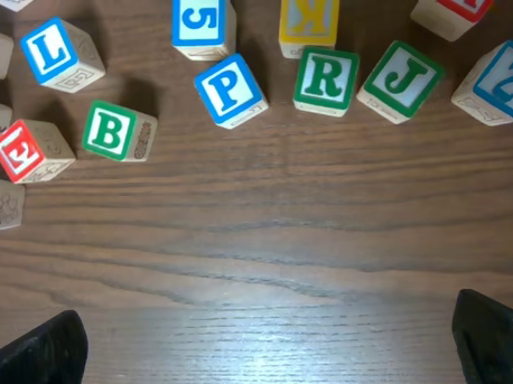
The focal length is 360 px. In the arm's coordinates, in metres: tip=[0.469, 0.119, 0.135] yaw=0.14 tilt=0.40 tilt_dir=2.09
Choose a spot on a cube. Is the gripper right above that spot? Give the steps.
Cube: pixel (407, 76)
Where the gripper would land: (292, 242)
Error right in the image ≈ 0.060 m
Error up in the image ≈ 0.094 m
Image right, in the arm's axes = (cos(yaw), sin(yaw)) = (cos(0.14), sin(0.14)) = (0.990, 0.140)
Image up, in the arm's axes = (-sin(yaw), cos(yaw)) = (-0.140, 0.990)
Move = error right × image right + error up × image up = 0.060 × (0.990, 0.140) + 0.094 × (-0.140, 0.990) = (0.046, 0.101) m
Goal = tip + move = (0.469, 0.119) + (0.046, 0.101) = (0.515, 0.220) m
Length of the move = √(0.046² + 0.101²) = 0.111 m
Lined up (within 0.02 m)? 0.111 ≥ 0.02, so no
